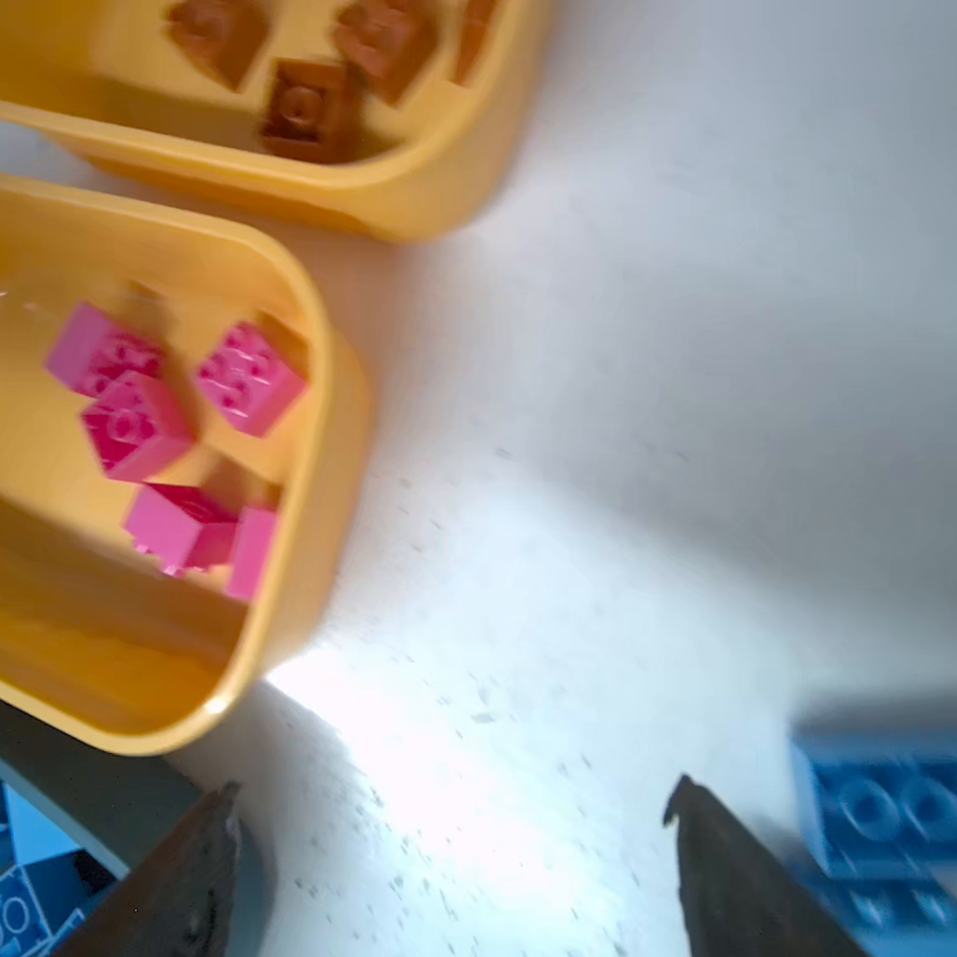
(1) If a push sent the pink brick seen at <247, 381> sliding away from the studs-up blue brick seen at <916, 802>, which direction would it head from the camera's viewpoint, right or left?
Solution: left
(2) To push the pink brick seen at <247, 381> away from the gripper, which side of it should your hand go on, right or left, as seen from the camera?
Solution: right
